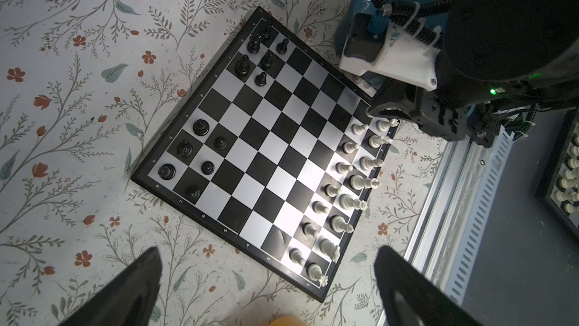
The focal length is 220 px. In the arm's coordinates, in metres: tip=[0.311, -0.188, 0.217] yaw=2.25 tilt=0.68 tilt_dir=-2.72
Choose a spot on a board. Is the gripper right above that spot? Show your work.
Board: at (283, 123)
Where the gripper would land: (235, 207)
Error right in the image ≈ 0.065 m
Error up in the image ≈ 0.103 m
Image right, in the arm's axes = (cos(yaw), sin(yaw)) = (cos(2.25), sin(2.25)) = (-0.628, 0.778)
Image up, in the arm's axes = (-sin(yaw), cos(yaw)) = (-0.778, -0.628)
Move = error right * image right + error up * image up = 0.065 * (-0.628, 0.778) + 0.103 * (-0.778, -0.628) = (-0.121, -0.014) m
New position = tip + move = (0.311, -0.188) + (-0.121, -0.014) = (0.190, -0.202) m
Distance to move = sqrt((-0.121)^2 + (-0.014)^2) = 0.122 m
Lined up (within 0.02 m)? 0.122 >= 0.02, so no
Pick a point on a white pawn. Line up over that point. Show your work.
White pawn: at (344, 168)
Where the gripper would land: (235, 207)
Error right in the image ≈ 0.151 m
Error up in the image ≈ 0.045 m
Image right, in the arm's axes = (cos(yaw), sin(yaw)) = (cos(2.25), sin(2.25)) = (-0.628, 0.778)
Image up, in the arm's axes = (-sin(yaw), cos(yaw)) = (-0.778, -0.628)
Move = error right * image right + error up * image up = 0.151 * (-0.628, 0.778) + 0.045 * (-0.778, -0.628) = (-0.130, 0.089) m
New position = tip + move = (0.311, -0.188) + (-0.130, 0.089) = (0.181, -0.099) m
Distance to move = sqrt((-0.130)^2 + 0.089^2) = 0.158 m
Lined up to begin with (within 0.02 m)? 0.158 >= 0.02, so no
